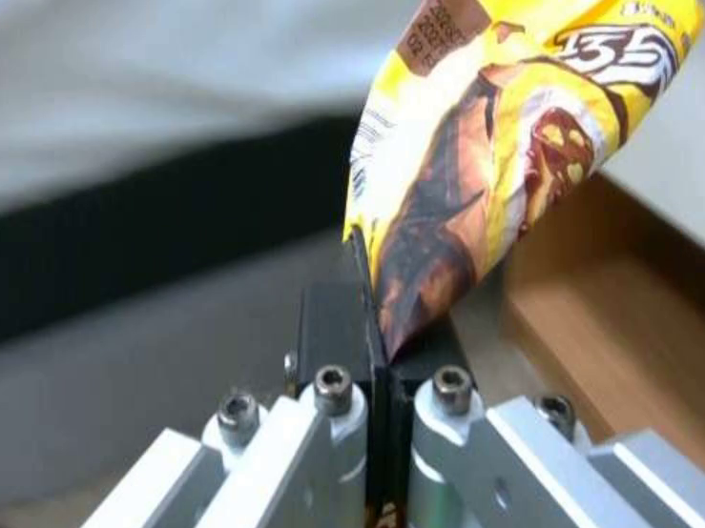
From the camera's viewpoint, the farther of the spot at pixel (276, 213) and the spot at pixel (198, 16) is the spot at pixel (276, 213).
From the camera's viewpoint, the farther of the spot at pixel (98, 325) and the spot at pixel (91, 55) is the spot at pixel (98, 325).
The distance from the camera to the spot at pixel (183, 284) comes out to fifty-one centimetres.
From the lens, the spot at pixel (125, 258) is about forty-seven centimetres away.
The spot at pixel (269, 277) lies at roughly fifty-four centimetres from the camera.
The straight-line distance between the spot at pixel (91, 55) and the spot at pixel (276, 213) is twenty-one centimetres.
